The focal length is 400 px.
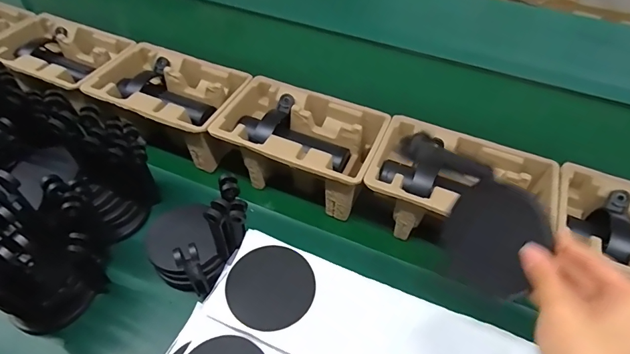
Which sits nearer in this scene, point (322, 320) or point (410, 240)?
point (322, 320)

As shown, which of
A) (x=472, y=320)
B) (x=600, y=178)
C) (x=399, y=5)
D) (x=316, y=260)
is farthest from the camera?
(x=399, y=5)

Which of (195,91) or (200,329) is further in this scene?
(195,91)

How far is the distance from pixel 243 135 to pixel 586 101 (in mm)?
909

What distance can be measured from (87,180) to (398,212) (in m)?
0.418

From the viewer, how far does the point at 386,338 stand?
419 millimetres

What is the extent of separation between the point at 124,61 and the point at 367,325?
21.97 inches

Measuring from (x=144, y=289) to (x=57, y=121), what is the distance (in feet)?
0.766

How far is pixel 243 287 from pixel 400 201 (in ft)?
0.728

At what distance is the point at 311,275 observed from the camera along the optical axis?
44.6cm

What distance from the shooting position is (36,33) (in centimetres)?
71.9

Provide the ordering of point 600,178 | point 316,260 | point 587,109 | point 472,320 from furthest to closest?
1. point 587,109
2. point 600,178
3. point 316,260
4. point 472,320

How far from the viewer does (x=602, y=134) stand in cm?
100.4

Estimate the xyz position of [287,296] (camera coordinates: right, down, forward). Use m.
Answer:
(-0.029, 0.127, 0.434)

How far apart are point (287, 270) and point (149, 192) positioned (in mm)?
270

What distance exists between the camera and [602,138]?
1006 millimetres

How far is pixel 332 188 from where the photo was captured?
1.809 feet

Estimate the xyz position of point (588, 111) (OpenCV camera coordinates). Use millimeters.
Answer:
(688, -164, 1024)

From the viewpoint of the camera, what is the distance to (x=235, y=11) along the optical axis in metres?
1.346

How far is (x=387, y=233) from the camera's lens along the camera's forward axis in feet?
1.908

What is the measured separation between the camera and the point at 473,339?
15.76 inches

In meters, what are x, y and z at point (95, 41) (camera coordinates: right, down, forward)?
(-0.391, -0.241, 0.711)
